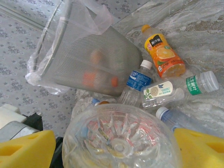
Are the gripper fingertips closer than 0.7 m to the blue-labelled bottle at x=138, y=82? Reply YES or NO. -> YES
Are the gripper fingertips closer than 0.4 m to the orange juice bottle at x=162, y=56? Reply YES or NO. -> YES
